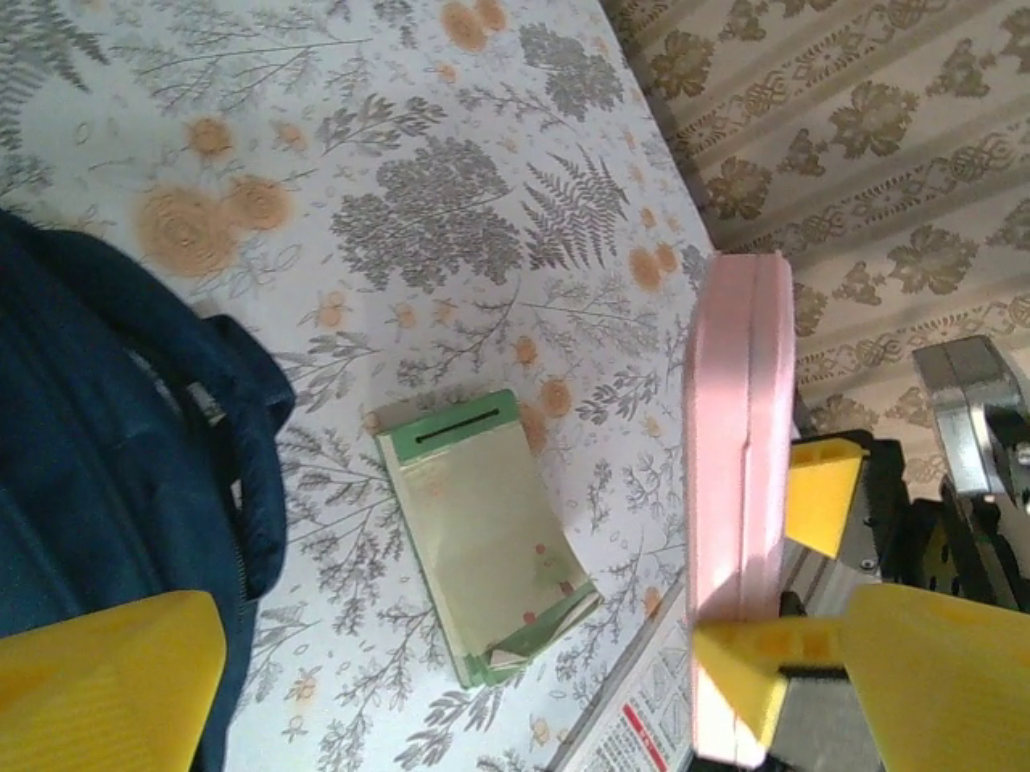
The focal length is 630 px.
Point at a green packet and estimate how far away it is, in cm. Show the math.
Pixel: (475, 557)
Edge pixels: (441, 410), (535, 653)
Size in the image = √((535 - 441)² + (653 - 410)²) = 261 px
Physical size ≈ 13.7 cm
Distance from the camera = focal length × physical size / size in the image = 630 × 13.7 / 261 = 33.1 cm
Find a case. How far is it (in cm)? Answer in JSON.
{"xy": [739, 483], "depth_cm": 18.7}
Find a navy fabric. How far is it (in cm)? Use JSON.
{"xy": [97, 483], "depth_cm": 19.5}
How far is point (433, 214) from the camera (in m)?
0.40
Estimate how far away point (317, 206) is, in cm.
34.8
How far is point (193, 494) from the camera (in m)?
0.20
